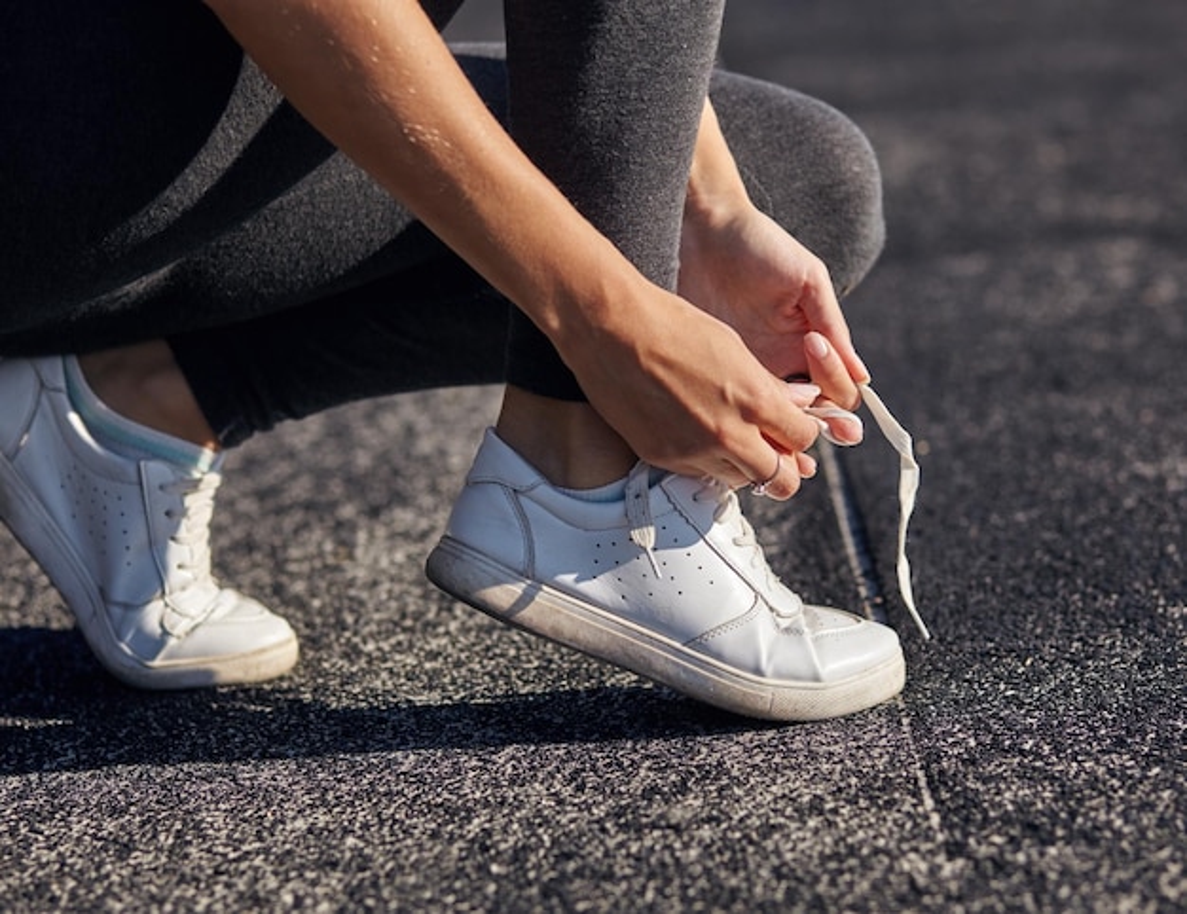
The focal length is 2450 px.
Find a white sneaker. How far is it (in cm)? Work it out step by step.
Location: (658, 590)
Opposite edges: (454, 511), (901, 685)
Span in the image = √((901 − 454)² + (685 − 511)²) = 480 px
True span ≈ 26.2 cm
Depth = focal length × true span / span in the image = 2450 × 26.2 / 480 = 133.7 cm
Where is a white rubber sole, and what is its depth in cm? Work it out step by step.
Location: (649, 647)
Opposite edges: (425, 571), (892, 696)
Span in the image = √((892 − 425)² + (696 − 571)²) = 483 px
True span ≈ 26.3 cm
Depth = focal length × true span / span in the image = 2450 × 26.3 / 483 = 133.4 cm
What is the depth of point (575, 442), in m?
1.33
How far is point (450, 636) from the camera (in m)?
1.53
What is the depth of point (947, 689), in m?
1.40
